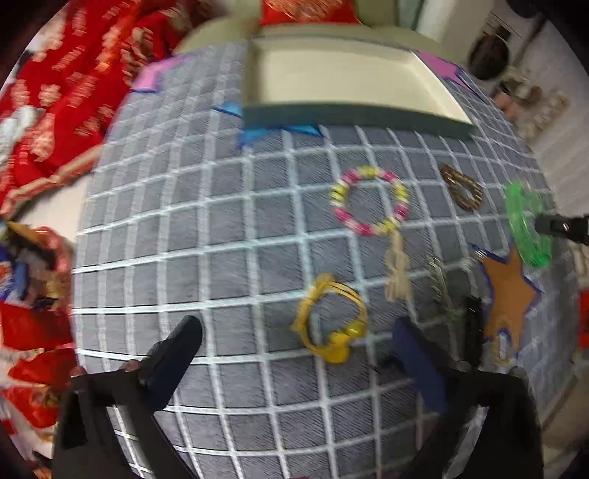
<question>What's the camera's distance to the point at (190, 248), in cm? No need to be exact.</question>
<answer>Approx. 17 cm.</answer>
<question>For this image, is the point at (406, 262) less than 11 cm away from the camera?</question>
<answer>No.</answer>
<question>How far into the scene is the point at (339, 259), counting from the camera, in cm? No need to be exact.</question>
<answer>Approx. 17 cm.</answer>
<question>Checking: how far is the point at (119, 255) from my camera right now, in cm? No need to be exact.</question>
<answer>Approx. 16 cm.</answer>
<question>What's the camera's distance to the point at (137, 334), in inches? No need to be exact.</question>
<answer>Approx. 6 in.</answer>
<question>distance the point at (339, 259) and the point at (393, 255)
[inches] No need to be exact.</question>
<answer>Approx. 2 in.</answer>
